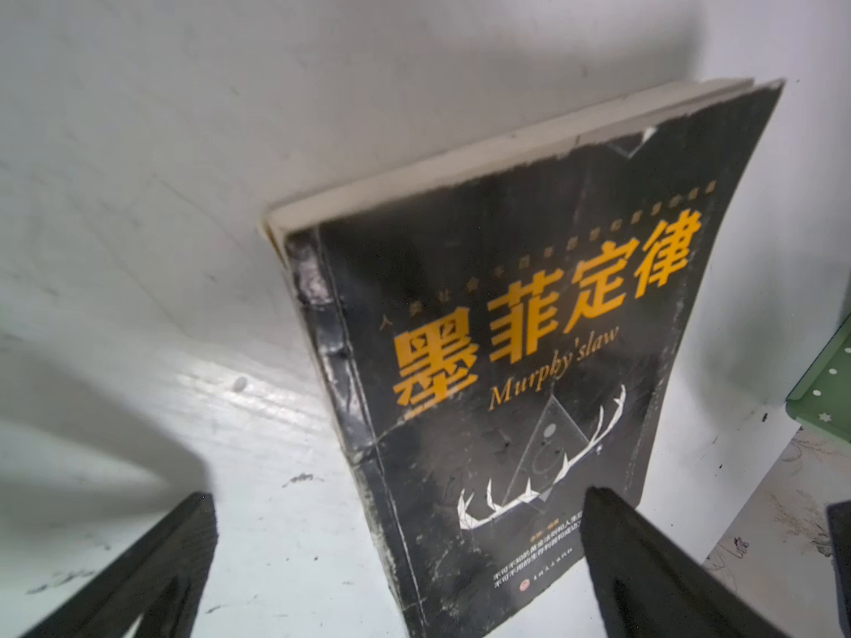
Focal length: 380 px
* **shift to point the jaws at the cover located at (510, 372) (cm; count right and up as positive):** [+3.3, +1.6]
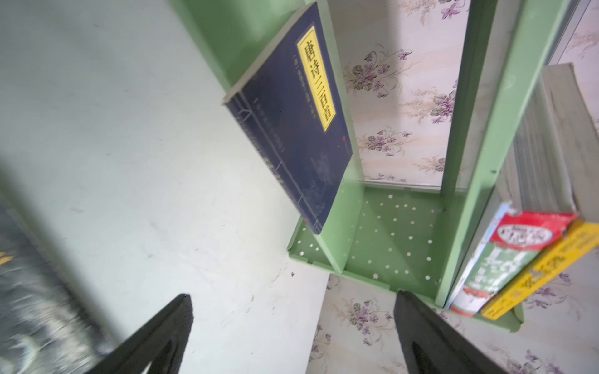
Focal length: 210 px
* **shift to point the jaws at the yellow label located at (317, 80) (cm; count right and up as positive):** [+2.2, +8.0]
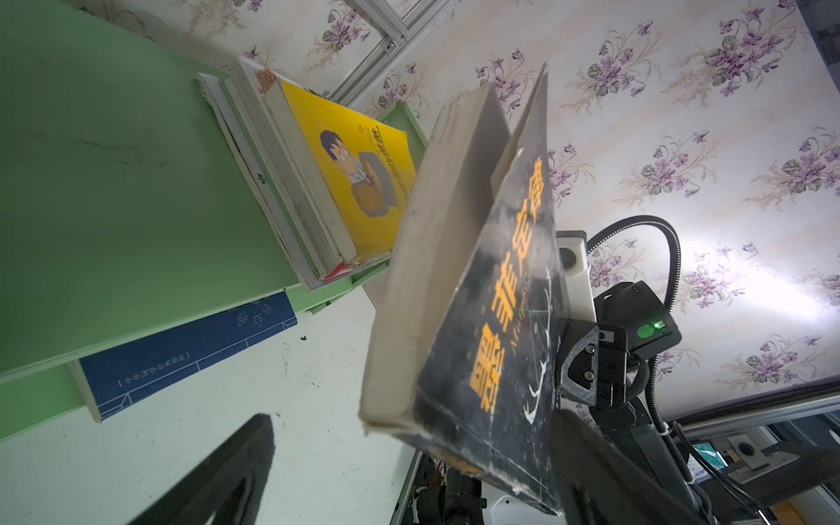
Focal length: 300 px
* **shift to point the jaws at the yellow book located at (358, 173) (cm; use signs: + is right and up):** [-5.3, +3.0]
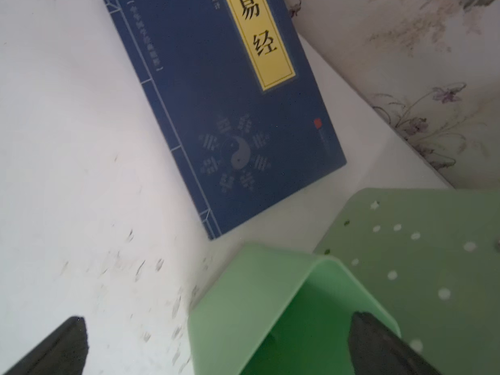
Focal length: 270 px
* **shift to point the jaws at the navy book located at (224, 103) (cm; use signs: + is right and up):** [+0.2, +3.9]
